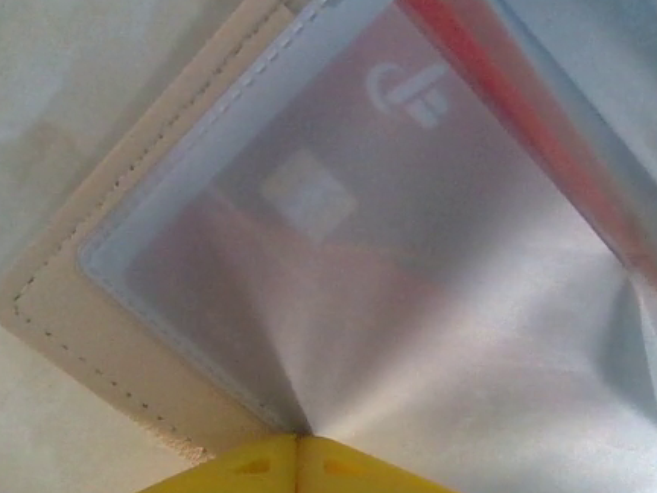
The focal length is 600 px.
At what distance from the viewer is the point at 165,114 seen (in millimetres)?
81

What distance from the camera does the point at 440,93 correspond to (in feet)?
0.272

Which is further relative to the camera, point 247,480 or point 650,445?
point 650,445

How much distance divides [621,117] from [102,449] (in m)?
0.093

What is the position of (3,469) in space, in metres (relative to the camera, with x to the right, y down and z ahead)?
(-0.050, 0.034, 0.089)

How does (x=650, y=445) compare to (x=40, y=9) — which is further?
(x=650, y=445)

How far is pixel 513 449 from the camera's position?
98 mm

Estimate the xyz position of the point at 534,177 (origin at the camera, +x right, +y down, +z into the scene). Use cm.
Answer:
(2.9, -1.0, 8.8)

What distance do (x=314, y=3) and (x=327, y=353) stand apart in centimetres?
4.9

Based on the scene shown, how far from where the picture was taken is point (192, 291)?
85 millimetres

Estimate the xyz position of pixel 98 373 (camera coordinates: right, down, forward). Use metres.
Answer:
(-0.035, 0.019, 0.088)

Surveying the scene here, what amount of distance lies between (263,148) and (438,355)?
4.0cm

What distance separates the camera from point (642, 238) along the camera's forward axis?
9.4 centimetres

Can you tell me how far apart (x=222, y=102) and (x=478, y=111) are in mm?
35

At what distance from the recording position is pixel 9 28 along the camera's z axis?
7.5 cm

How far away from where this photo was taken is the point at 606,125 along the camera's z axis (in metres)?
0.089

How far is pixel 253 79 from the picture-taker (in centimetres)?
8.0

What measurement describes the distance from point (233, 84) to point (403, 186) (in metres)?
0.027

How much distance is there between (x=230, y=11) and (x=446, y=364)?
0.060 metres

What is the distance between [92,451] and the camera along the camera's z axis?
0.091 meters
